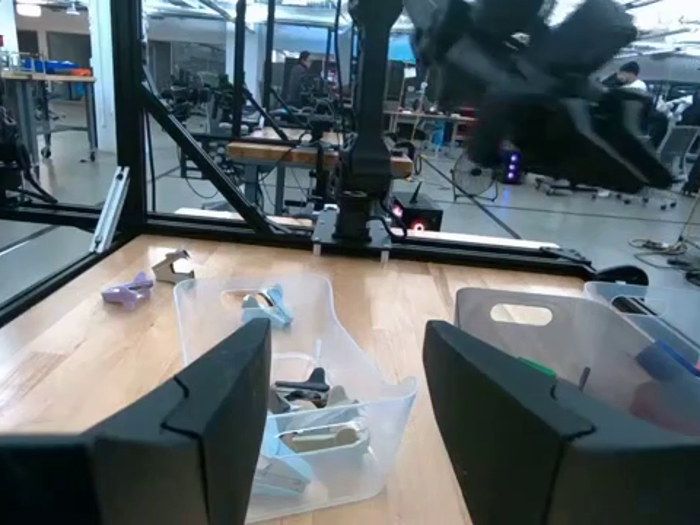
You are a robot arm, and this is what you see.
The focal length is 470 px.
> Please report the distance between the lens and point (x=117, y=339). I need it in cm.
44.7
> Between point (x=117, y=339) and point (x=301, y=371), what's the distance in cm?
18.5
> Point (x=288, y=341): more than 30 centimetres from the lens or not?
Yep
> what is distance of point (x=301, y=371) to the camera
I need it in cm.
43.7
